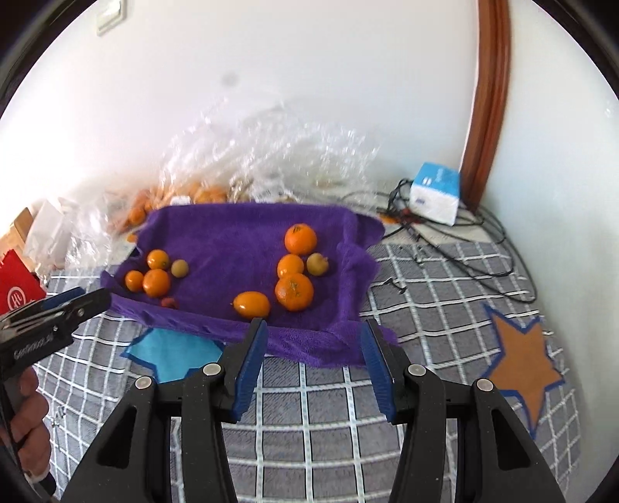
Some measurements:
What's the actual width across the large orange at pixel [293, 290]? Report lengths in meters. 0.040
between the large orange at pixel [293, 290] and the purple cloth tray at pixel [233, 248] which is further from camera purple cloth tray
Depth estimate for the blue-and-white tissue pack at pixel [435, 189], please. Report lengths in meters. 0.348
